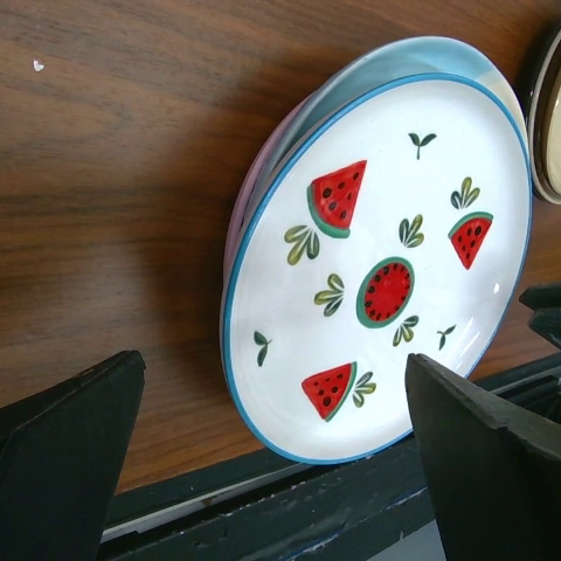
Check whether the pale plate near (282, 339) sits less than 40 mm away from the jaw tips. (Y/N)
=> N
